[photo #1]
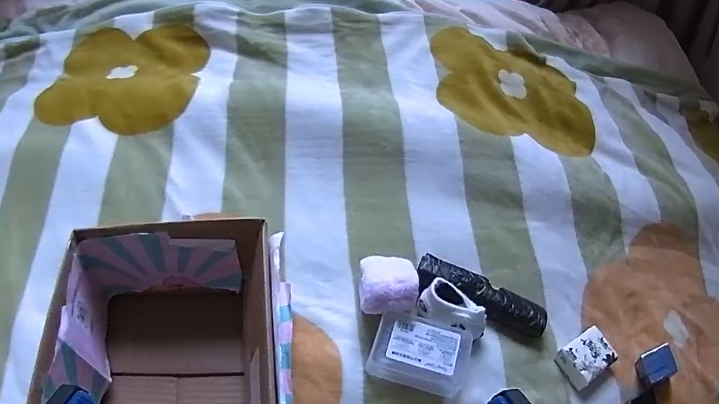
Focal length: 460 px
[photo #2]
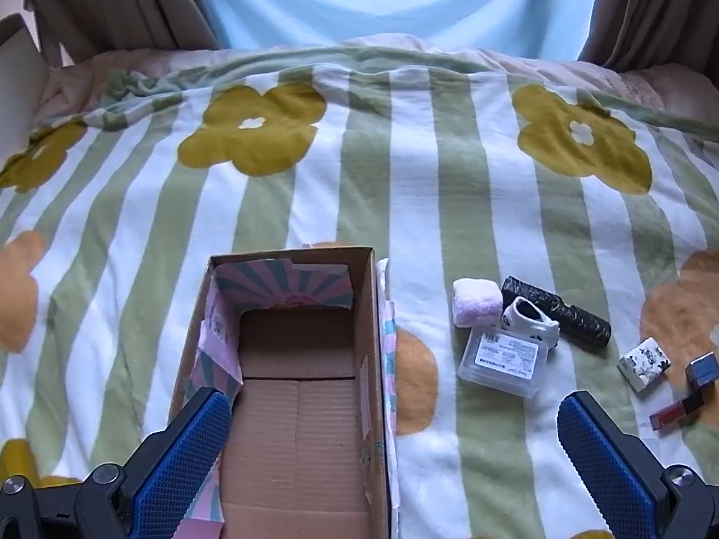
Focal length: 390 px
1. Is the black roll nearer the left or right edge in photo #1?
right
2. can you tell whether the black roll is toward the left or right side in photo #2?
right
